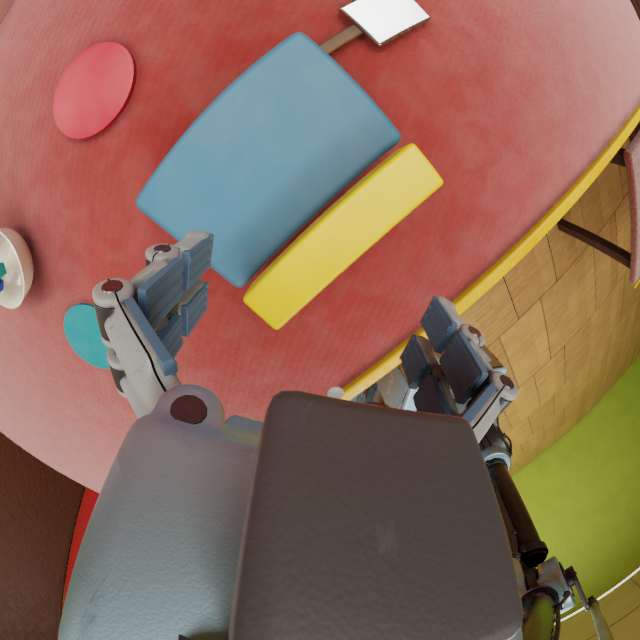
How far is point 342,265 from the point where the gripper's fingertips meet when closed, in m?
0.064

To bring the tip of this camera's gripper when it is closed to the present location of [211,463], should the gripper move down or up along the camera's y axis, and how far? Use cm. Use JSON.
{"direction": "down", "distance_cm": 3.5}

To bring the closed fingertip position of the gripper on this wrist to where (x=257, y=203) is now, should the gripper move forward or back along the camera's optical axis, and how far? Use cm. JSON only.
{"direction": "forward", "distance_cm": 5.4}

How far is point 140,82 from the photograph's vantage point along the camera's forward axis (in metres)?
0.172

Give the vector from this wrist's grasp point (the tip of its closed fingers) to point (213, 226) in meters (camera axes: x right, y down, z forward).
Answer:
(-0.086, -0.066, 0.058)

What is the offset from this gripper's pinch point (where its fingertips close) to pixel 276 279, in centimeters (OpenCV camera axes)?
(-3.1, -2.0, 5.7)

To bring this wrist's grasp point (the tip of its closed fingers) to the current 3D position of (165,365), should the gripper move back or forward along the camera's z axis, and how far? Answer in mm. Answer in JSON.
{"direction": "back", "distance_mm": 91}

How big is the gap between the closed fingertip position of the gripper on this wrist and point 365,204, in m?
0.086

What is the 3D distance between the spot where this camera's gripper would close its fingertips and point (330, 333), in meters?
0.236

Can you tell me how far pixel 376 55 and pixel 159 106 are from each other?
0.235 m

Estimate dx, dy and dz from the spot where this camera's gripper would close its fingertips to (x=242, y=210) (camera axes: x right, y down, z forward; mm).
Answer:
(-60, -77, 55)

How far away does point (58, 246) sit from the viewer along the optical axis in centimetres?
24.4

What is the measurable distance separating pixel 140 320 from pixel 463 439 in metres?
0.079

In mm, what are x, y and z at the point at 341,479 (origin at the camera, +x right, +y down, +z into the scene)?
(2, 16, 25)

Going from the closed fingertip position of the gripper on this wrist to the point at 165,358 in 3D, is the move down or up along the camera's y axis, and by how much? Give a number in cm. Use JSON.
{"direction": "down", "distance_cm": 1.9}

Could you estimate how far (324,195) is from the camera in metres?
0.208

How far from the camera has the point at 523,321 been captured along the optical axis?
1561 millimetres

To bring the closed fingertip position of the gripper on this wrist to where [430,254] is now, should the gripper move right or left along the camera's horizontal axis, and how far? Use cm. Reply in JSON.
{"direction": "right", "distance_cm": 14.6}

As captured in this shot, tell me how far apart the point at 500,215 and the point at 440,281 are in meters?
0.136

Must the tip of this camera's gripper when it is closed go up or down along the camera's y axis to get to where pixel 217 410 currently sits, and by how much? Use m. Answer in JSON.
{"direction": "down", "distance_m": 0.029}
